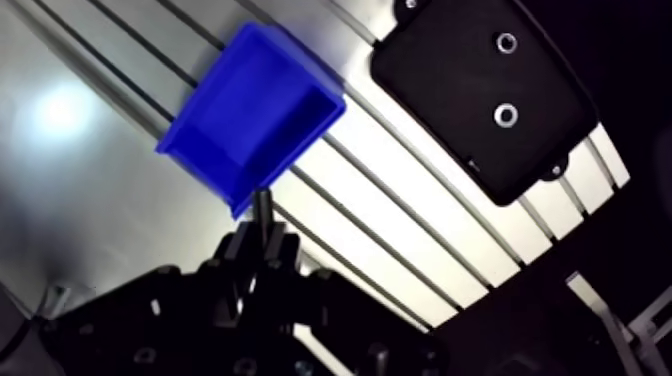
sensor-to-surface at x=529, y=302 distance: 163.9 cm
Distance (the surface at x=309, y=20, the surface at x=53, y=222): 47.4 cm
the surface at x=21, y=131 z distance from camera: 40.0 cm
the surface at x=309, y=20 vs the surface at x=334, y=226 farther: the surface at x=334, y=226
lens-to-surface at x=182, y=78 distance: 36.2 cm
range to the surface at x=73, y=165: 41.5 cm
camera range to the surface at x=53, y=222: 47.1 cm
